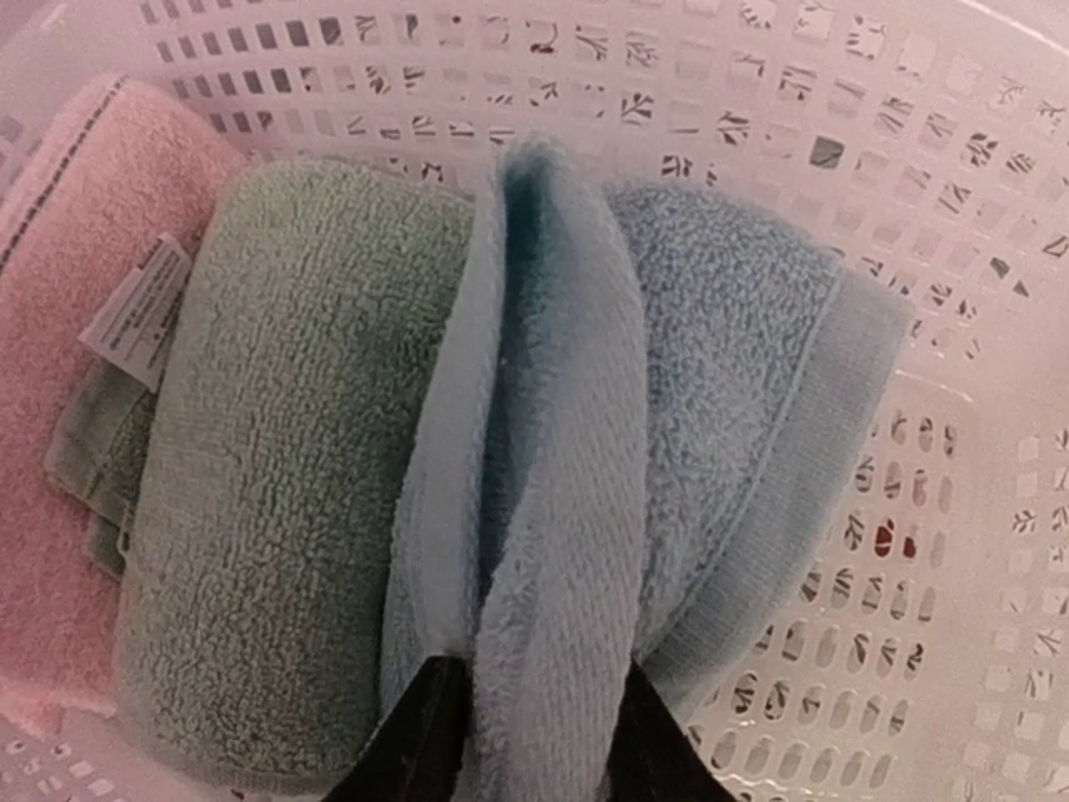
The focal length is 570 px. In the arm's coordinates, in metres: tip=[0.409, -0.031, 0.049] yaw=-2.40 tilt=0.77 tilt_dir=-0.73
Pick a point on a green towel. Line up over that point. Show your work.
Green towel: at (269, 503)
Spot straight below the gripper: (531, 681)
Error right in the picture: about -0.046 m
Error up in the picture: about 0.030 m
Picture right, in the arm's axes = (cos(yaw), sin(yaw)) = (cos(-2.40), sin(-2.40)) = (-0.737, -0.675)
Picture up, in the arm's axes = (-sin(yaw), cos(yaw)) = (0.675, -0.737)
Move = error right * picture right + error up * picture up = -0.046 * (-0.737, -0.675) + 0.030 * (0.675, -0.737) = (0.054, 0.009) m
New position = tip + move = (0.409, -0.031) + (0.054, 0.009) = (0.463, -0.022) m
Length of the move = sqrt(0.054^2 + 0.009^2) = 0.055 m
Lined up to begin with (within 0.02 m)? 0.055 >= 0.02, so no
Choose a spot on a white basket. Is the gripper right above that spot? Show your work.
White basket: at (952, 251)
Spot straight below the gripper: (531, 681)
Error right in the picture: about 0.100 m
Error up in the picture: about 0.084 m
Picture right, in the arm's axes = (cos(yaw), sin(yaw)) = (cos(-2.40), sin(-2.40)) = (-0.737, -0.675)
Picture up, in the arm's axes = (-sin(yaw), cos(yaw)) = (0.675, -0.737)
Move = error right * picture right + error up * picture up = 0.100 * (-0.737, -0.675) + 0.084 * (0.675, -0.737) = (-0.017, -0.129) m
New position = tip + move = (0.409, -0.031) + (-0.017, -0.129) = (0.392, -0.160) m
Length of the move = sqrt((-0.017)^2 + (-0.129)^2) = 0.130 m
Lined up (within 0.02 m)? 0.130 >= 0.02, so no
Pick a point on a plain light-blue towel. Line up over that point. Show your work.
Plain light-blue towel: at (702, 403)
Spot straight below the gripper: (531, 681)
Error right in the picture: about 0.031 m
Error up in the picture: about 0.047 m
Picture right, in the arm's axes = (cos(yaw), sin(yaw)) = (cos(-2.40), sin(-2.40)) = (-0.737, -0.675)
Picture up, in the arm's axes = (-sin(yaw), cos(yaw)) = (0.675, -0.737)
Move = error right * picture right + error up * picture up = 0.031 * (-0.737, -0.675) + 0.047 * (0.675, -0.737) = (0.009, -0.056) m
New position = tip + move = (0.409, -0.031) + (0.009, -0.056) = (0.418, -0.087) m
Length of the move = sqrt(0.009^2 + (-0.056)^2) = 0.057 m
Lined up to begin with (within 0.02 m)? 0.057 >= 0.02, so no
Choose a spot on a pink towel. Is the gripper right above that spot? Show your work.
Pink towel: at (67, 335)
Spot straight below the gripper: (531, 681)
Error right in the picture: about -0.103 m
Error up in the picture: about 0.063 m
Picture right, in the arm's axes = (cos(yaw), sin(yaw)) = (cos(-2.40), sin(-2.40)) = (-0.737, -0.675)
Picture up, in the arm's axes = (-sin(yaw), cos(yaw)) = (0.675, -0.737)
Move = error right * picture right + error up * picture up = -0.103 * (-0.737, -0.675) + 0.063 * (0.675, -0.737) = (0.118, 0.023) m
New position = tip + move = (0.409, -0.031) + (0.118, 0.023) = (0.527, -0.008) m
Length of the move = sqrt(0.118^2 + 0.023^2) = 0.120 m
Lined up (within 0.02 m)? 0.120 >= 0.02, so no
